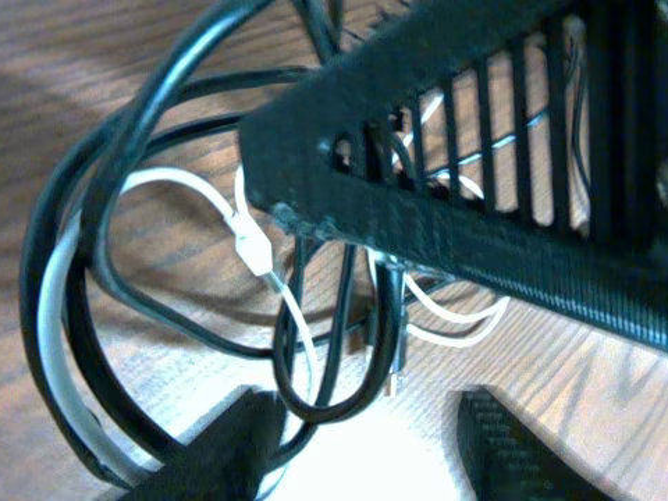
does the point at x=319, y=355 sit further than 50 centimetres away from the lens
no
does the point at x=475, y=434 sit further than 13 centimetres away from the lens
no
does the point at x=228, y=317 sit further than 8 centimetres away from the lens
yes
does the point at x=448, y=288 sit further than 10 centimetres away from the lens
yes
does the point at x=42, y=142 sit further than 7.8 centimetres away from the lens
yes
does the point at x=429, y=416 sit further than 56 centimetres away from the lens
no
